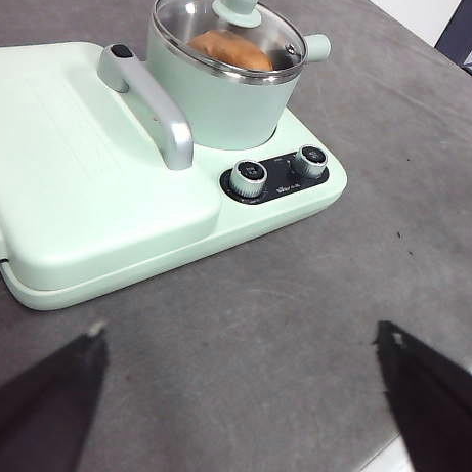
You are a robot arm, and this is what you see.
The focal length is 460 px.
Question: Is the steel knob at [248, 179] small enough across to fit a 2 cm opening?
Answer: No.

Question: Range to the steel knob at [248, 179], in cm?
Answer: Approx. 42.7 cm.

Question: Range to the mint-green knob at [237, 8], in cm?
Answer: Approx. 43.3 cm.

